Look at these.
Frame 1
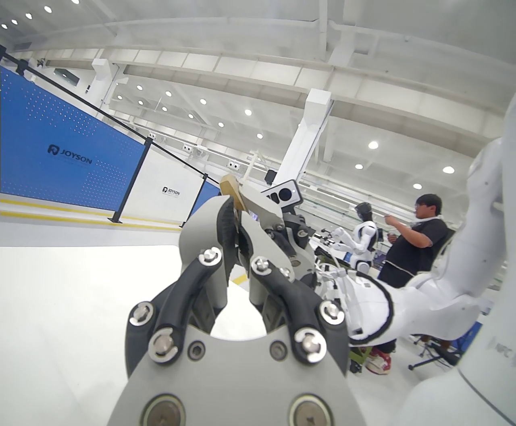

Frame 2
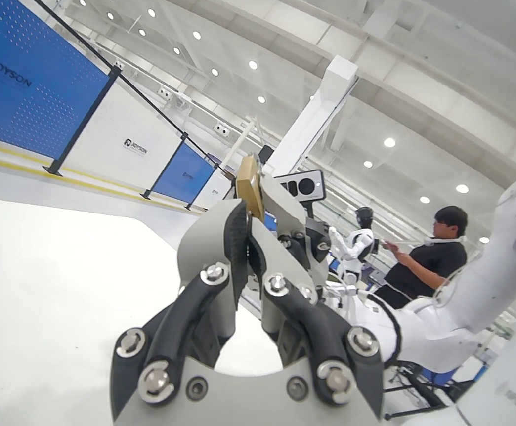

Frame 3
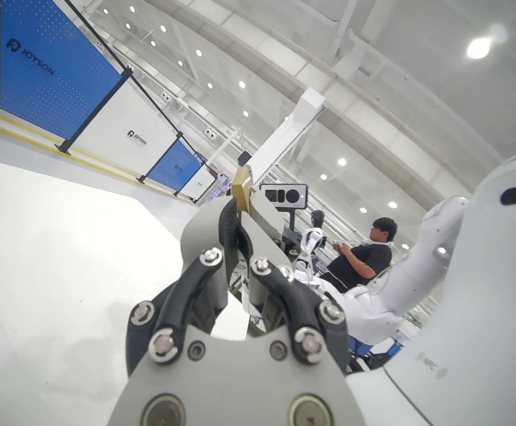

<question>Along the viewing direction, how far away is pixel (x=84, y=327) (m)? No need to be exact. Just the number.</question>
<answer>0.2</answer>
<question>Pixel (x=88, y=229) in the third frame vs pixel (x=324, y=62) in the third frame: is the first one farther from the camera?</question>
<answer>No</answer>
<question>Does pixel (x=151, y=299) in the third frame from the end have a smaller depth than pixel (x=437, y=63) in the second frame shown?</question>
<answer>Yes</answer>
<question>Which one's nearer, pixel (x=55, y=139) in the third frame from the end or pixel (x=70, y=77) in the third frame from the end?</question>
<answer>pixel (x=55, y=139) in the third frame from the end</answer>
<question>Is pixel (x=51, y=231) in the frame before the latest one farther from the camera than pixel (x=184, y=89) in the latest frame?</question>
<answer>No</answer>
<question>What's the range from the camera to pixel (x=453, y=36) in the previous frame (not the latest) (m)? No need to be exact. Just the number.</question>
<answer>4.8</answer>
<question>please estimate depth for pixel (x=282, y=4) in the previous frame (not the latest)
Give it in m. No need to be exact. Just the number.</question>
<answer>5.8</answer>
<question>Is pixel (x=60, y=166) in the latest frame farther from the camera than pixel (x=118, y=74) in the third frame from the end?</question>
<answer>No</answer>
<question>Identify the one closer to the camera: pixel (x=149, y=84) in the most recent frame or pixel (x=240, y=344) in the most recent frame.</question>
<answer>pixel (x=240, y=344) in the most recent frame</answer>
